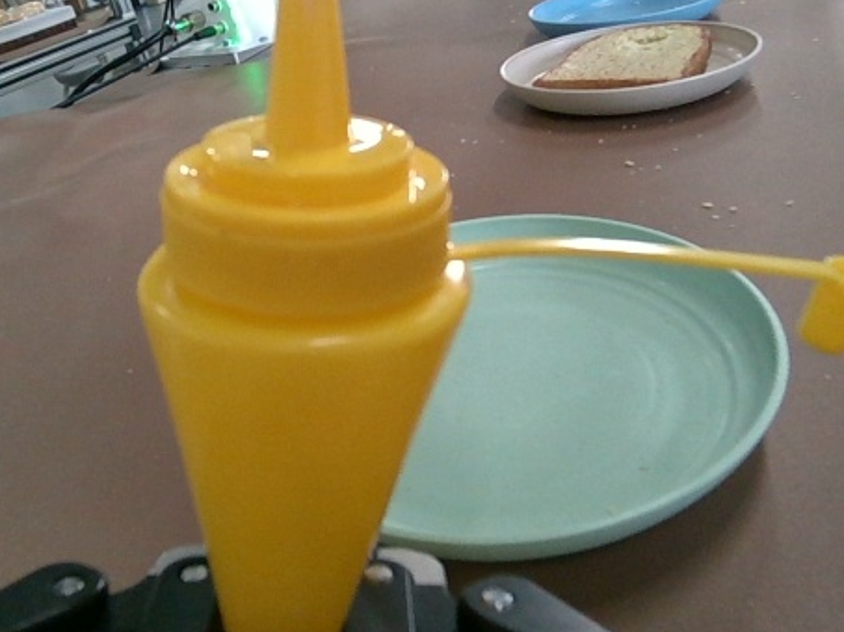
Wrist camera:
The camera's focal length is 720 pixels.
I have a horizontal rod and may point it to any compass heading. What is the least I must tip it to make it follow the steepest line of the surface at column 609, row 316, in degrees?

6°.

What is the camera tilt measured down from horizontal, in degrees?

32°.

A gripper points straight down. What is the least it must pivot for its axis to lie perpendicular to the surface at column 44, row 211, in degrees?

0°.

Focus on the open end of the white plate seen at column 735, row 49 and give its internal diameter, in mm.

179mm.

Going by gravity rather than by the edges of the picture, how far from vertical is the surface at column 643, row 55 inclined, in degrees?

89°.

